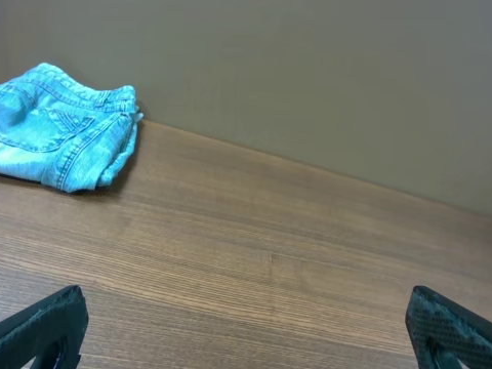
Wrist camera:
Measure the sideways offset of the blue garment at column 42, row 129 from the jaws. (Unit: inches) 10 left
The blue garment: how far in front of the fingers, along the direction the hand points? (Unit: inches) Leave out the unit. 13
